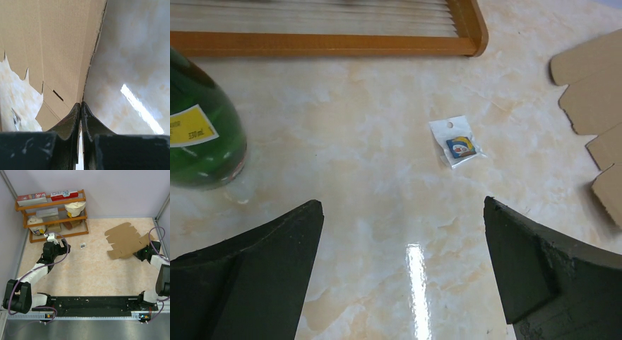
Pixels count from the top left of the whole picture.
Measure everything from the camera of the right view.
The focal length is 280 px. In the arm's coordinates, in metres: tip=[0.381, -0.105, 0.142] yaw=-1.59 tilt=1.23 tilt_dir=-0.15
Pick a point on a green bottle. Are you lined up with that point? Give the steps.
Green bottle: pixel (202, 127)
Spot straight below the gripper: (356, 231)
Offset right in the image: about -0.105 m
Offset up in the image: about 0.037 m
Image right, in the arm's axes = (cos(yaw), sin(yaw)) = (cos(-1.59), sin(-1.59)) = (-0.019, -1.000)
Image up, in the arm's axes = (-sin(yaw), cos(yaw)) = (1.000, -0.019)
Move = offset right * image right + offset up * image up = -0.105 * (-0.019, -1.000) + 0.037 * (1.000, -0.019) = (0.039, 0.104) m
Target = tip + move = (0.381, -0.105) + (0.039, 0.104) = (0.420, -0.001) m
Distance to move = sqrt(0.039^2 + 0.104^2) = 0.111 m
Lined up (within 0.02 m)? 0.111 >= 0.02, so no
